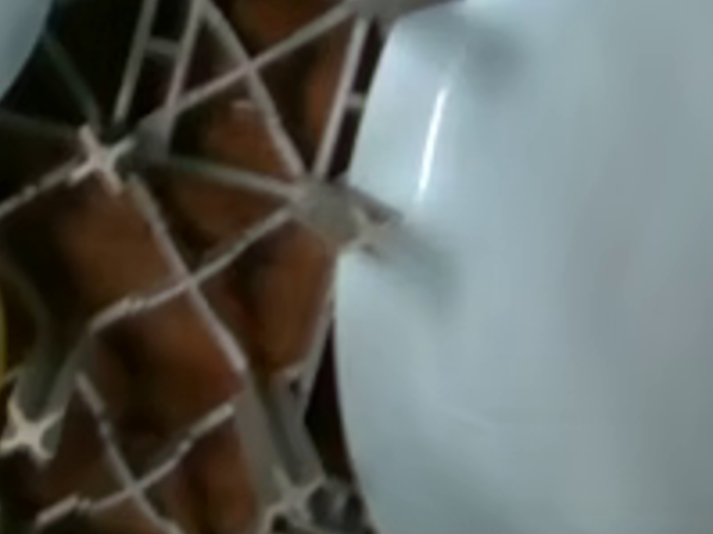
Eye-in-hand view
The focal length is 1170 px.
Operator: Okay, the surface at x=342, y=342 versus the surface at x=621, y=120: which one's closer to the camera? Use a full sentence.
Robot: Of the surface at x=342, y=342 and the surface at x=621, y=120, nearest the camera position is the surface at x=621, y=120.
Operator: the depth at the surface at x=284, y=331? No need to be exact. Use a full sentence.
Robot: The camera is separated from the surface at x=284, y=331 by 307 millimeters.
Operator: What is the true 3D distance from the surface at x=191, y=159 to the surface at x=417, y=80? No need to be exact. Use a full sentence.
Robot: The 3D distance between the surface at x=191, y=159 and the surface at x=417, y=80 comes to 59 millimeters.
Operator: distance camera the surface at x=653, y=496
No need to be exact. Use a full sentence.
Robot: From where the picture was taken, the surface at x=653, y=496 is about 209 millimeters away.
